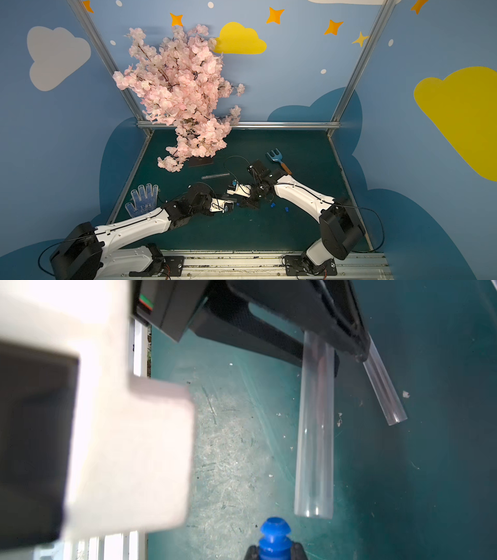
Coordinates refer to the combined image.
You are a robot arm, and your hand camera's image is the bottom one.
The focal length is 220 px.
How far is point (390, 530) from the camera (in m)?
0.183
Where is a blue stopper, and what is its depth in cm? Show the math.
Location: (273, 556)
Endpoints: (259, 553), (290, 553)
Span in the image = 290 − 259 = 31 px
Actual span ≈ 1.2 cm
Depth = focal length × actual span ÷ span in the image = 220 × 1.2 ÷ 31 = 8.5 cm
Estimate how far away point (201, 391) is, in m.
0.238
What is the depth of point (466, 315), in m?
0.200
